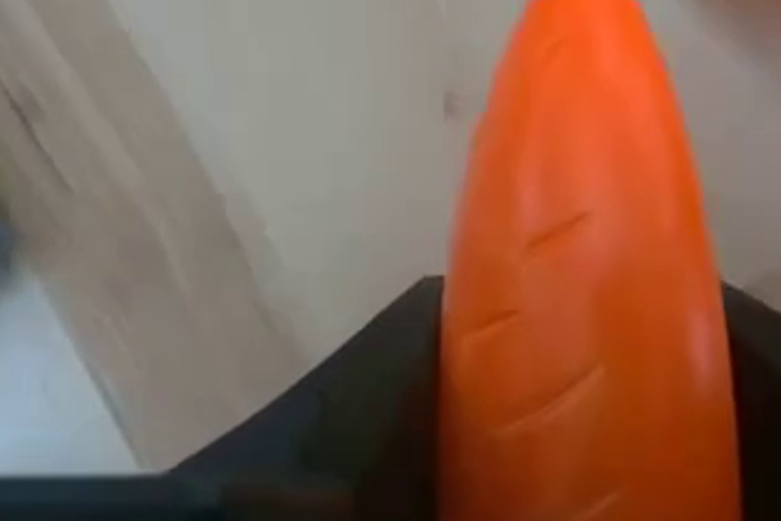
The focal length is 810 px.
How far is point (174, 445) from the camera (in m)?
0.15
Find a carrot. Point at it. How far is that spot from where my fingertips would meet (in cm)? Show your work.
Where the fingertips would meet: pixel (566, 304), depth: about 10.9 cm
Carrot: pixel (588, 457), depth: about 7.2 cm
Forward = object depth - fingertip depth = 7.2 - 10.9 = -3.7 cm
Right of the fingertips: about -0.2 cm
Down from the fingertips: about 0.8 cm
Straight-line distance = sqrt(forward^2 + right^2 + down^2) = sqrt((-3.7)^2 + (-0.2)^2 + 0.8^2) = 3.8 cm
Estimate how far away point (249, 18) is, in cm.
14.4
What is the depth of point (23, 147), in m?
0.15
